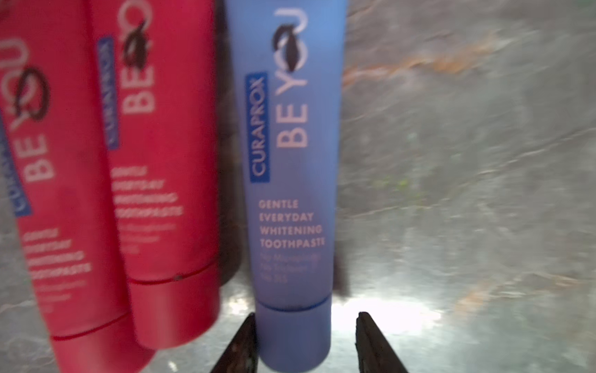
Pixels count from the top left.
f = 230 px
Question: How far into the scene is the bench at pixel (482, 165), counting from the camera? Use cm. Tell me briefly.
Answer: Depth: 9.6 cm.

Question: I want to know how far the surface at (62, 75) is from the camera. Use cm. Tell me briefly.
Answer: It's roughly 7.7 cm from the lens.

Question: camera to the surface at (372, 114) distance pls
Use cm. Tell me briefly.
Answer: That's 9.3 cm.

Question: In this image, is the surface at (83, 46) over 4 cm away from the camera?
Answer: yes

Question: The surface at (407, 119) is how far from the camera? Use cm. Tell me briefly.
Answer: Close to 9.3 cm.

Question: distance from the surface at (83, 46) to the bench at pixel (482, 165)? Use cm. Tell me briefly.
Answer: Best guess: 15.1 cm.

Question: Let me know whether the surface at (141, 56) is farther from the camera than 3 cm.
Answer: yes

